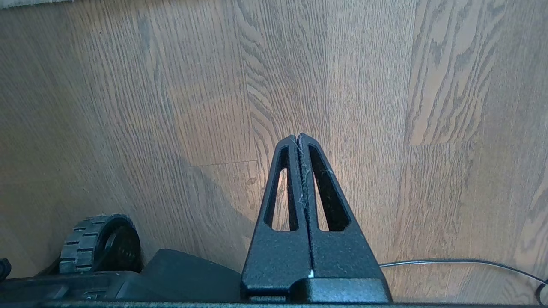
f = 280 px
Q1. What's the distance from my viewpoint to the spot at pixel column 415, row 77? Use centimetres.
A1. 41.4 cm.

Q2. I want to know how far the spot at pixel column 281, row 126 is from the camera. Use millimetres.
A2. 450 mm.

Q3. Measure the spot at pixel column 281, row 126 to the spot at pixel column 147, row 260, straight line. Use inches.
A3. 15.9 in.

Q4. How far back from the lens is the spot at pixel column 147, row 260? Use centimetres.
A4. 57.4 cm.

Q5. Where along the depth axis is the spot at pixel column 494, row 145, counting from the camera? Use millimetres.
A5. 462 mm.

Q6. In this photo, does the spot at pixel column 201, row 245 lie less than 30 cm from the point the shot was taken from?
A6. No.

